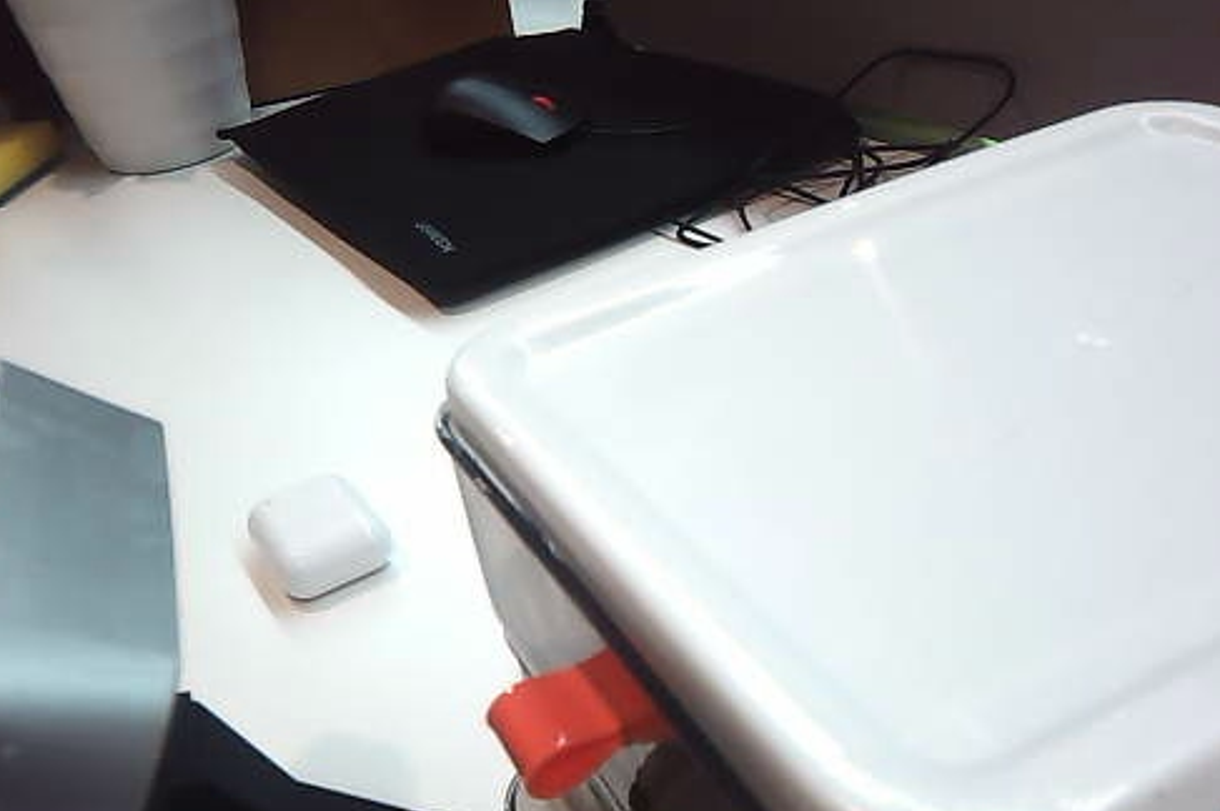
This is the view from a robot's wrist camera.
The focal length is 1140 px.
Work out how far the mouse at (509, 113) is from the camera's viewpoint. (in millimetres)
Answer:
Estimated at 686 mm.
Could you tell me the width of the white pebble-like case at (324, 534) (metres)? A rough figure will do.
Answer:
That'd be about 0.04 m.
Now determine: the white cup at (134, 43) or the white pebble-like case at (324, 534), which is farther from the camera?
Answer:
The white cup is further.
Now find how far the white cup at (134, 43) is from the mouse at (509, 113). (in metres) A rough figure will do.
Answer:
I'd say 0.29 m.
